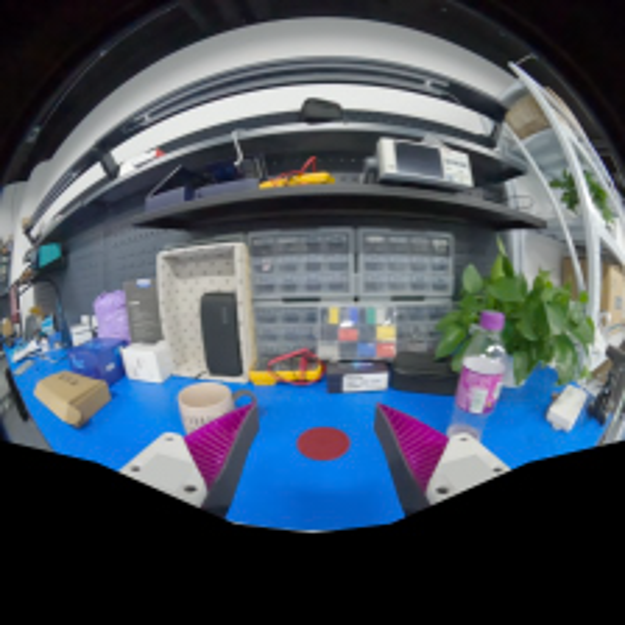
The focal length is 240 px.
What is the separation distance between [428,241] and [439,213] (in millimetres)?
153

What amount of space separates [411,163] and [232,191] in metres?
0.43

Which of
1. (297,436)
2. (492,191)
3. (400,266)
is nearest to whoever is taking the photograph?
(297,436)

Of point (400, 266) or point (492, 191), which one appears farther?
point (492, 191)

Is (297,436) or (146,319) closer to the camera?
(297,436)

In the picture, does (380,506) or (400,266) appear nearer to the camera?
(380,506)

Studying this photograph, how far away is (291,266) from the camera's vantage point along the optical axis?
0.62m

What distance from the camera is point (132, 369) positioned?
0.54 metres

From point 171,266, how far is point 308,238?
0.39 metres

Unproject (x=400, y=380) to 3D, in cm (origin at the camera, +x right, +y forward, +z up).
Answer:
(19.5, 51.0, -15.5)

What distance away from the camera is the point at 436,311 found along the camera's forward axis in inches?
24.44

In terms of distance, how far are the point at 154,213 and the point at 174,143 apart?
47.0cm

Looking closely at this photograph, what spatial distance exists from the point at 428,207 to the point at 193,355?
792mm

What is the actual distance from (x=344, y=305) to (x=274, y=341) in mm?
220

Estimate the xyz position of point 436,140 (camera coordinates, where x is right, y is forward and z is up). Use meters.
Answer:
(0.264, 0.372, 0.366)

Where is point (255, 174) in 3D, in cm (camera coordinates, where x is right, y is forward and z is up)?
(-17.3, 62.9, 40.8)

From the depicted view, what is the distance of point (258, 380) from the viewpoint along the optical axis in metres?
0.58

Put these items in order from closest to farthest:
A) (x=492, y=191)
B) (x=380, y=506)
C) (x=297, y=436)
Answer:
(x=380, y=506), (x=297, y=436), (x=492, y=191)

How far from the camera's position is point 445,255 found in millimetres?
587

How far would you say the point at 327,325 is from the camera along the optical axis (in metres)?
0.59

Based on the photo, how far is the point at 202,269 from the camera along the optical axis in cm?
61.4

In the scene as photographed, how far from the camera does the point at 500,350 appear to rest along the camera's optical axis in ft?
0.69

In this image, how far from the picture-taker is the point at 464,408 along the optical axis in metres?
0.24
